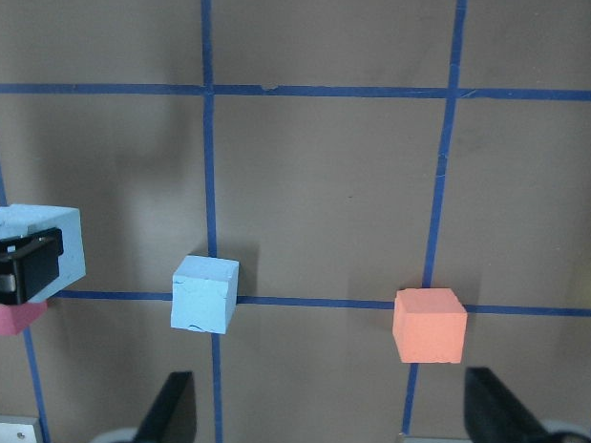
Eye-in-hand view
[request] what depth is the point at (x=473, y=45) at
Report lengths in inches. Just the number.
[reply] 16.8
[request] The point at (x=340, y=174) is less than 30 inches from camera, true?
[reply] yes
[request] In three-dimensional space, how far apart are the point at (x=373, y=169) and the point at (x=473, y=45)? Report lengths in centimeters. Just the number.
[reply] 15.1
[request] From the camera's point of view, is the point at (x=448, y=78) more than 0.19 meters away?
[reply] yes
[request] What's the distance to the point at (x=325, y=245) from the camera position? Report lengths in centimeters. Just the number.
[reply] 49.6
